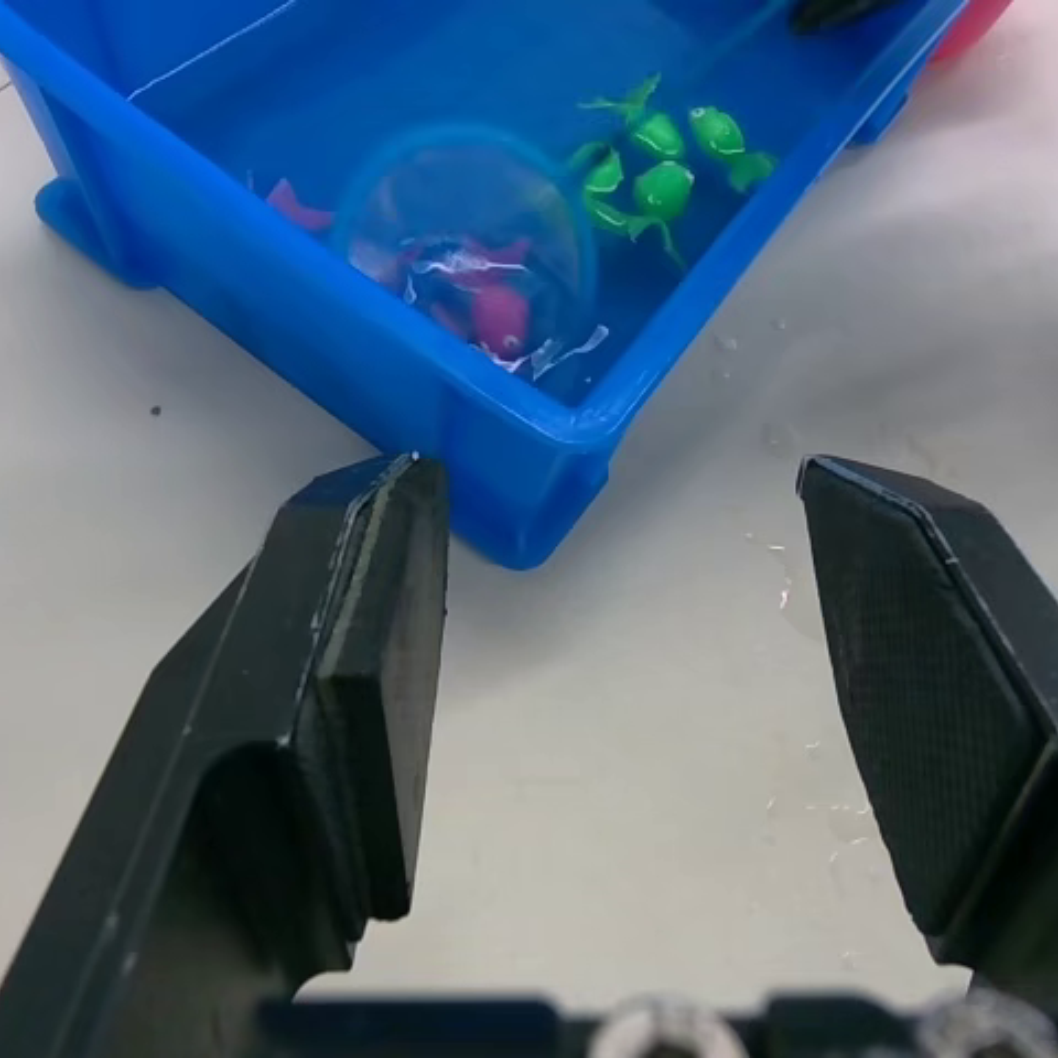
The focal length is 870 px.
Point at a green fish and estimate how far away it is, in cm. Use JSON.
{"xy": [717, 133], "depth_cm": 29.0}
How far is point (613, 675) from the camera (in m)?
0.229
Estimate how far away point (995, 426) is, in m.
0.296
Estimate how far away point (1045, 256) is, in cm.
34.4
